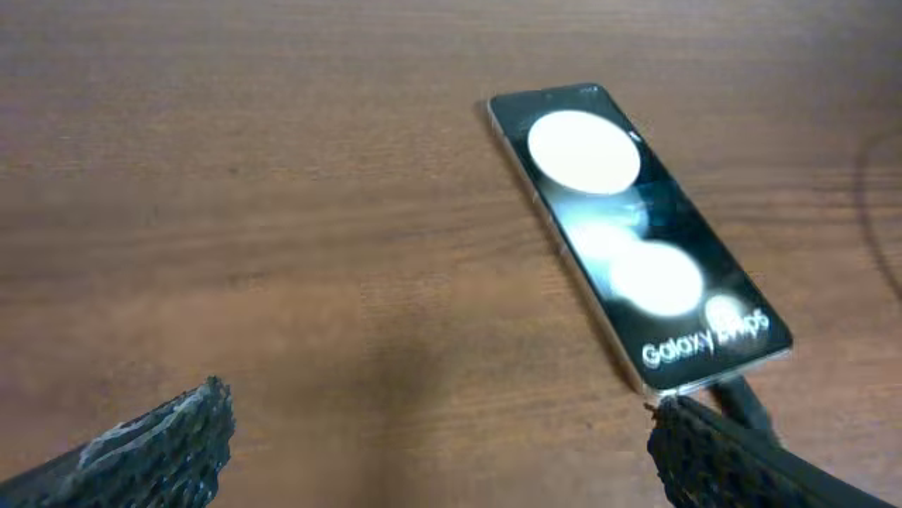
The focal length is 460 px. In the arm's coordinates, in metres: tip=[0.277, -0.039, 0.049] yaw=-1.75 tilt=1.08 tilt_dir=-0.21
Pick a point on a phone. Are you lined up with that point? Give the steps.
Phone: pixel (694, 325)
Where the gripper would land if it went straight down: (435, 472)
Gap right in the picture: about 0.101 m
Gap up in the picture: about 0.056 m
Picture right, in the arm's axes = (cos(yaw), sin(yaw)) = (cos(-1.75), sin(-1.75)) = (-0.178, -0.984)
Picture up, in the arm's axes = (-sin(yaw), cos(yaw)) = (0.984, -0.178)
Move = gap right * picture right + gap up * picture up = 0.101 * (-0.178, -0.984) + 0.056 * (0.984, -0.178) = (0.037, -0.109) m
New position = tip + move = (0.277, -0.039) + (0.037, -0.109) = (0.314, -0.148) m
Length of the move = sqrt(0.037^2 + (-0.109)^2) = 0.115 m
Lined up (within 0.02 m)? 0.115 >= 0.02, so no
